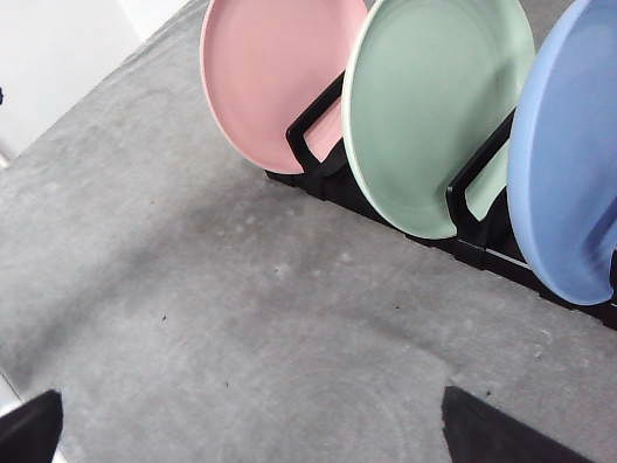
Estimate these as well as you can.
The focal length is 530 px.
The camera depth at the rack at (483, 244) is 40.6cm.
The distance between the lens and the blue plate at (563, 140) is 32.4cm.
Expressed in the hand's own frame, the displacement to the green plate at (438, 67) is 14.3cm right, 7.7cm up and 33.4cm forward.
Along its own axes, the gripper should go toward the blue plate at (563, 140) by 19.0cm right and 3.4cm up.
The lateral correction needed for the rack at (483, 244) is to the right.
